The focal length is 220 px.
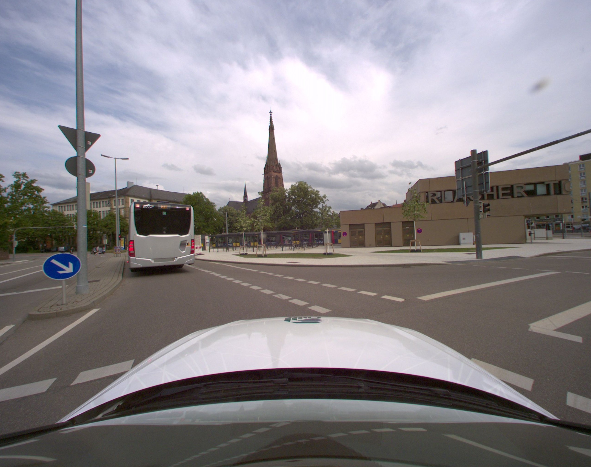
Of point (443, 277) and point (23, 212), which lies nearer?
point (443, 277)

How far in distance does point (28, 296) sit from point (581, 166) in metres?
123

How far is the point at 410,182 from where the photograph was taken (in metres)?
18.6

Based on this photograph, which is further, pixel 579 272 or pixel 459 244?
pixel 459 244

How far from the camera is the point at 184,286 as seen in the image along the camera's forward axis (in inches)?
287

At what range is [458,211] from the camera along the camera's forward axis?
23709mm

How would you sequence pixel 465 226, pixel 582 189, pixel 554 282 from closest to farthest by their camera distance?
pixel 554 282 < pixel 465 226 < pixel 582 189

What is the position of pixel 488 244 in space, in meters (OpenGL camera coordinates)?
(20.13, -1.10, -22.86)

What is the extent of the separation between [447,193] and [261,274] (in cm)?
2673

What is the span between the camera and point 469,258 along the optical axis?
40.8 ft

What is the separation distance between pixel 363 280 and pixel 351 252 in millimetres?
15388

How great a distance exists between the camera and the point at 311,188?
74.0 meters

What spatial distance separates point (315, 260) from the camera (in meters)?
13.9

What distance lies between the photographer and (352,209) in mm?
27076

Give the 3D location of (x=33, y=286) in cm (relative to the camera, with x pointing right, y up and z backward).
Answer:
(-1021, -202, -890)

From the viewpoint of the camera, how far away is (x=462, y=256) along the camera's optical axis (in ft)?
43.6

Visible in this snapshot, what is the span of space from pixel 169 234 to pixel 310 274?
644 centimetres

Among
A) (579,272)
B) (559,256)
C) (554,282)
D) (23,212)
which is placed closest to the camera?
(554,282)

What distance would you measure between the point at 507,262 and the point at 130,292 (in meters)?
16.0

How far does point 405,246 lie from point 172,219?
23.1 m

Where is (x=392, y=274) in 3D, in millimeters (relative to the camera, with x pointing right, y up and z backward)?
(3539, -1484, -8040)

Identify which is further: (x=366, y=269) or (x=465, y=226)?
(x=465, y=226)

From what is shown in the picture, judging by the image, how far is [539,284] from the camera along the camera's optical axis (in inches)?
226
